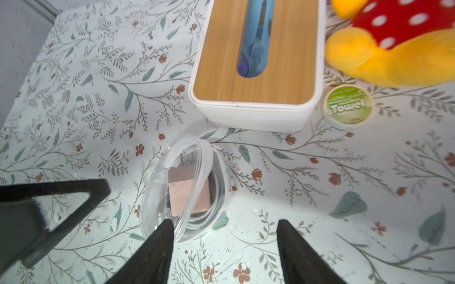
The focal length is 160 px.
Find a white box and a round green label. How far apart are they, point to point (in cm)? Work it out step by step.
White box: at (256, 115), depth: about 15.3 cm
Round green label: at (347, 105), depth: about 16.7 cm
Difference across the image: about 10.0 cm
Depth difference = 16.7 - 15.3 = 1.4 cm
Total distance = sqrt(difference across the image^2 + depth difference^2) = sqrt(10.0^2 + 1.4^2) = 10.1 cm
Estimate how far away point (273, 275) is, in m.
0.155
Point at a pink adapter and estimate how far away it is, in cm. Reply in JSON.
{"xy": [188, 194], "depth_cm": 15.8}
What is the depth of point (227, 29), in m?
0.176
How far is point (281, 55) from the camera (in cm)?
14.9
